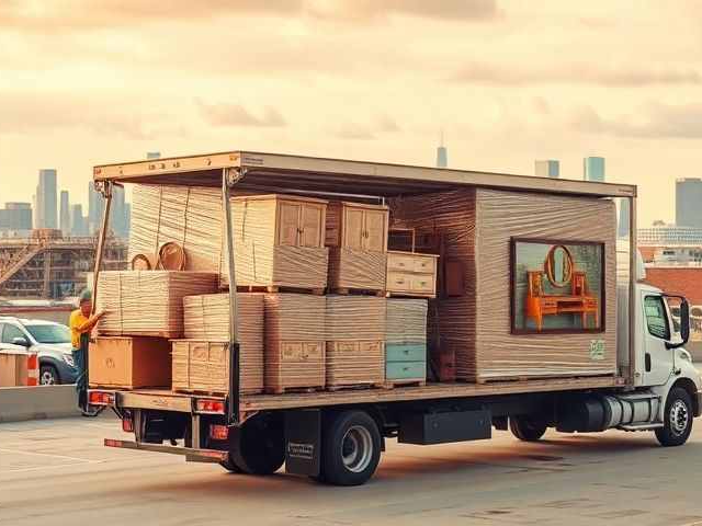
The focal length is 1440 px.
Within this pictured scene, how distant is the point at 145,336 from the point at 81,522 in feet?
9.22

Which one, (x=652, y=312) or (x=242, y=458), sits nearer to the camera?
(x=242, y=458)

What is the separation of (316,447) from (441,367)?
8.69 ft

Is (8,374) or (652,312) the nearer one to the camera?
(652,312)

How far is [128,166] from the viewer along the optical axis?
54.0 feet

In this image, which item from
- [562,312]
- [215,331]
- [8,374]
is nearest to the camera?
[215,331]

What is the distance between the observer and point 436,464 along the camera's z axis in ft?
61.3

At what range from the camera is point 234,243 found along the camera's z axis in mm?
15774

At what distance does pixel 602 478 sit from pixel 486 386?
5.77 ft

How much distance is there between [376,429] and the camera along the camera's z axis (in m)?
16.3

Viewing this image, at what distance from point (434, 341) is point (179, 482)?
359cm

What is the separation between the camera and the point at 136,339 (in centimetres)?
1600

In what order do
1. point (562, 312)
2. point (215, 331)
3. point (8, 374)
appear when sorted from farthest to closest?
1. point (8, 374)
2. point (562, 312)
3. point (215, 331)

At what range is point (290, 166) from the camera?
14969 mm

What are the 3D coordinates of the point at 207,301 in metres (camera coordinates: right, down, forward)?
(-1.51, 0.41, 15.24)

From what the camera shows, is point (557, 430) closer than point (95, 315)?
No

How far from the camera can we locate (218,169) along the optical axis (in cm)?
1509

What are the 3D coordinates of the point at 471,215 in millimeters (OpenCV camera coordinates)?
(1461, -580, 17546)

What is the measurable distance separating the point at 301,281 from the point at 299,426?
5.21 ft

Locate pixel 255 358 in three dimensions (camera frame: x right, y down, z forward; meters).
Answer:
(-1.01, 1.01, 15.15)

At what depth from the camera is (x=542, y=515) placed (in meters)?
14.1

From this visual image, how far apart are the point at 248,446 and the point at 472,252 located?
3.57 m

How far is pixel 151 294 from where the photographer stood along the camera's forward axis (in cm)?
1577
